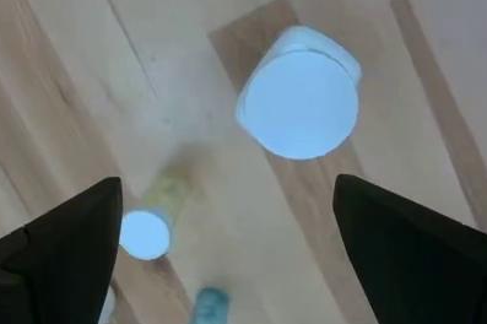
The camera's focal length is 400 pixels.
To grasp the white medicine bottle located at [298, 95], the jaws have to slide right.
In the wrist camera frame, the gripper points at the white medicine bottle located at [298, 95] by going up.
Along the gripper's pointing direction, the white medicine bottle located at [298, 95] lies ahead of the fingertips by 0.04 metres.
